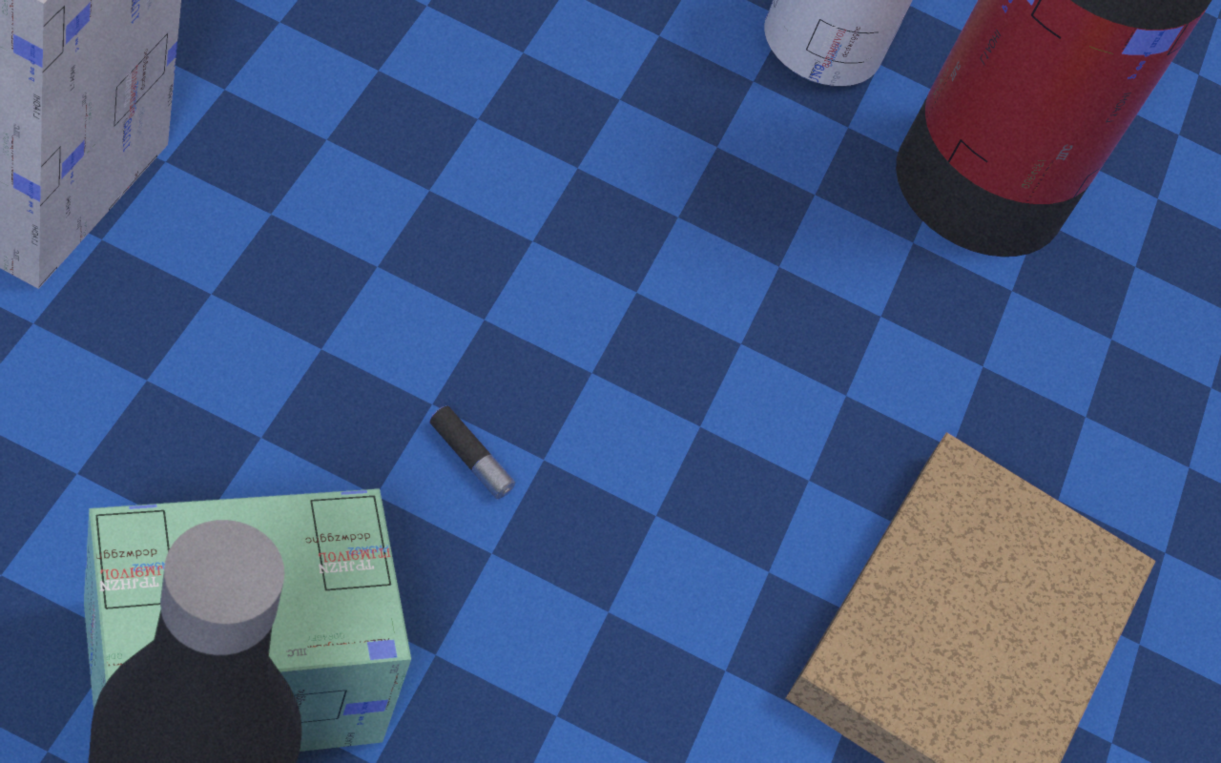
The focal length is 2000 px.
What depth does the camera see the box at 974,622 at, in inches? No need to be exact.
32

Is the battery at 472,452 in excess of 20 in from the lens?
yes

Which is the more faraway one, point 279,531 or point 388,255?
point 388,255

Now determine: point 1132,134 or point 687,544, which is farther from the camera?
point 1132,134

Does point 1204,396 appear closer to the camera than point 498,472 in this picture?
no

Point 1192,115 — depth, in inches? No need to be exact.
41

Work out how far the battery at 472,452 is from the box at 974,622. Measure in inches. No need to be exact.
8

